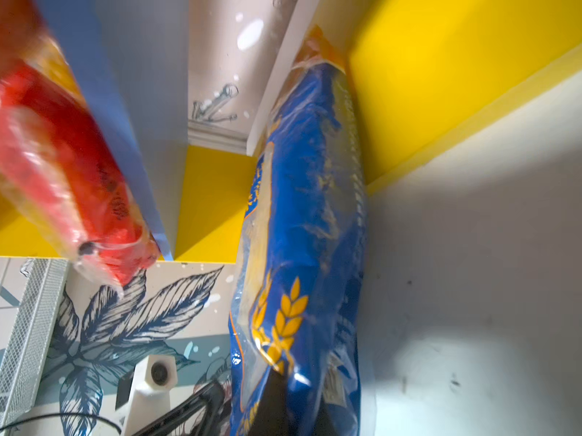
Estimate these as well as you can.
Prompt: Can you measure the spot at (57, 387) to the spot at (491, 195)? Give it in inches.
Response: It's about 26.2 in.

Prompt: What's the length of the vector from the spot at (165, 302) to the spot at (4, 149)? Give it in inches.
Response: Best guess: 19.8 in.

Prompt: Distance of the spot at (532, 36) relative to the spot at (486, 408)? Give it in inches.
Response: Estimated: 4.7 in.

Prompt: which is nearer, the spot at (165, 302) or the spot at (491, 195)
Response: Going with the spot at (491, 195).

